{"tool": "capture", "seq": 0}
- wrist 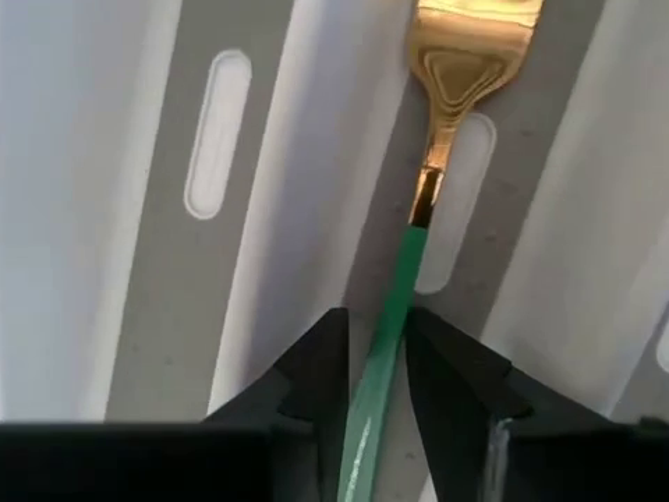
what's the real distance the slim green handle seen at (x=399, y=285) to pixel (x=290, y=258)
2.9cm
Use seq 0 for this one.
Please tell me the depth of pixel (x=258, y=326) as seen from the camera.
11.9cm
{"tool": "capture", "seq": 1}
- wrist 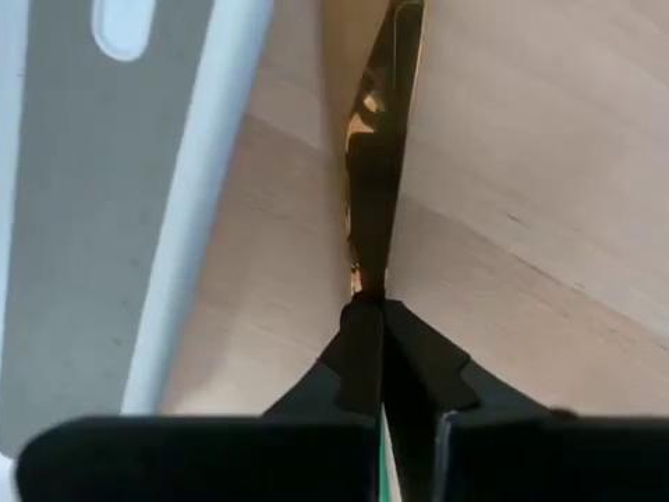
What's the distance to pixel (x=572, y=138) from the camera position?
9.9cm
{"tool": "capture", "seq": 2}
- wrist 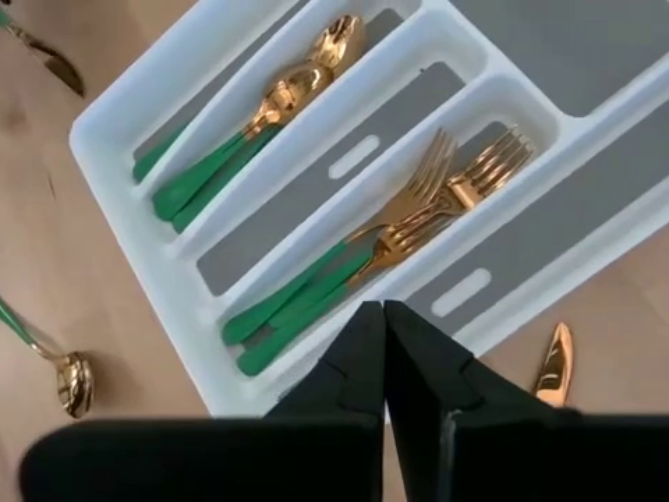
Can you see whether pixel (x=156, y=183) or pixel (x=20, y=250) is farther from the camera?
pixel (x=20, y=250)
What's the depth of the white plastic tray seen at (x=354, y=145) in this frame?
32.6cm
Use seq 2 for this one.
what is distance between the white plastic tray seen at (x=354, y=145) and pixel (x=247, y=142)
8.3cm
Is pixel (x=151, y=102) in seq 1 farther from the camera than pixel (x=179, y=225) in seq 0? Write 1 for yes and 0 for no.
0
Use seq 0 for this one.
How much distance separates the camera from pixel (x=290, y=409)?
5.9cm
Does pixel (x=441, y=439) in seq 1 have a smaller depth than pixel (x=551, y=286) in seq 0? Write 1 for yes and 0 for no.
1
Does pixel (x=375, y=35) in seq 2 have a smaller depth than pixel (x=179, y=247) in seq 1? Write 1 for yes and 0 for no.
0
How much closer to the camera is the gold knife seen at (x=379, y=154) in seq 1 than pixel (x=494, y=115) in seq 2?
18.8cm
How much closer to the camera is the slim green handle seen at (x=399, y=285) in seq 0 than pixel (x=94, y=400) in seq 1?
3.1cm
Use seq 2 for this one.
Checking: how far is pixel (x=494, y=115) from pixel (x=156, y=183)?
25.3cm
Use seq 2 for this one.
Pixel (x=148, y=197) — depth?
35.7cm
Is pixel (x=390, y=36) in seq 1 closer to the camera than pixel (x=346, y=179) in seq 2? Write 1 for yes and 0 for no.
1
